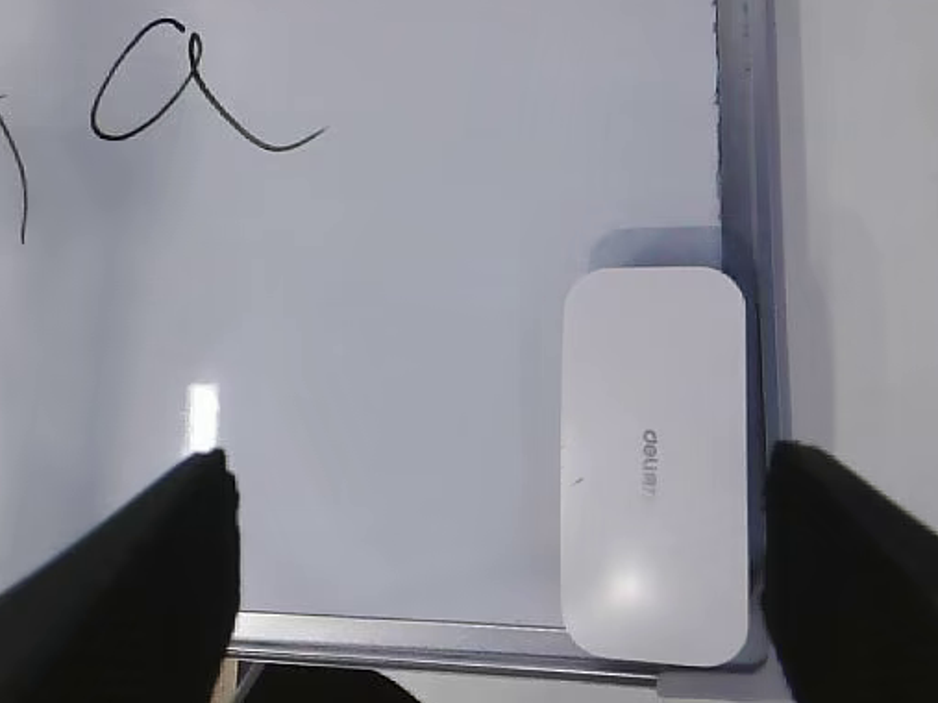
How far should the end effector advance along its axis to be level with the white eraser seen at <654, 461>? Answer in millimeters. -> 148
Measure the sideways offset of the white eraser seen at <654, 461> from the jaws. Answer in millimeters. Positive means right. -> 54
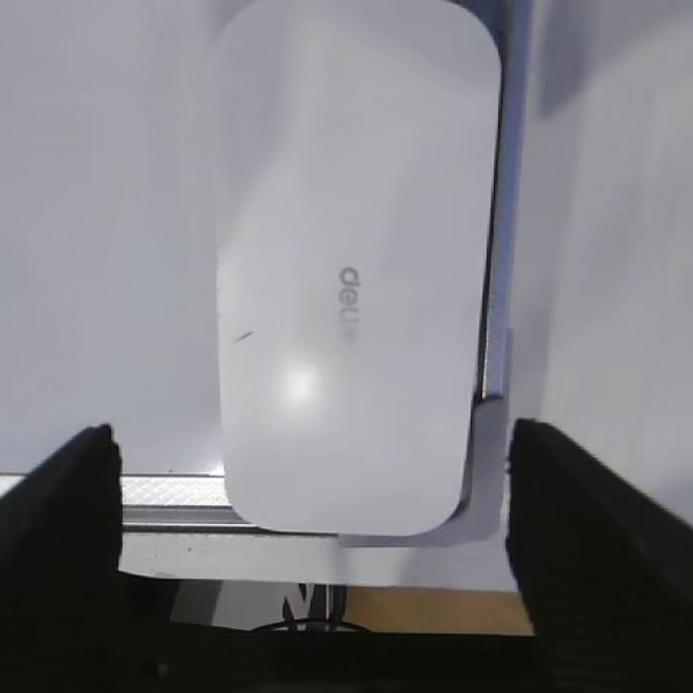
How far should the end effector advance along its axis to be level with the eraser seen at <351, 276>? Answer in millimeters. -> 48
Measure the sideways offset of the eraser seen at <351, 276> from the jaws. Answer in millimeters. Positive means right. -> 10
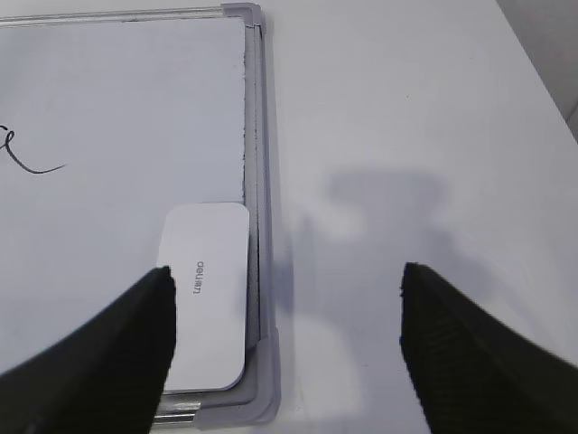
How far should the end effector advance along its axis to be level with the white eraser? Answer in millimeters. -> 134
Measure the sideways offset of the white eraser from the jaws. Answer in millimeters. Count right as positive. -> -47
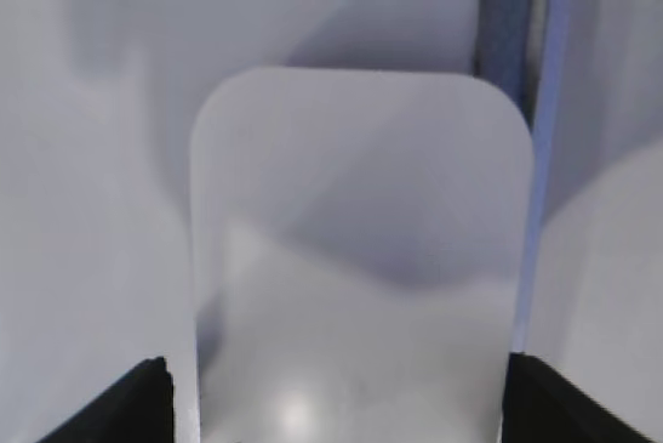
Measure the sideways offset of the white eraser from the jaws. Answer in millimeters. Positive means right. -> 4
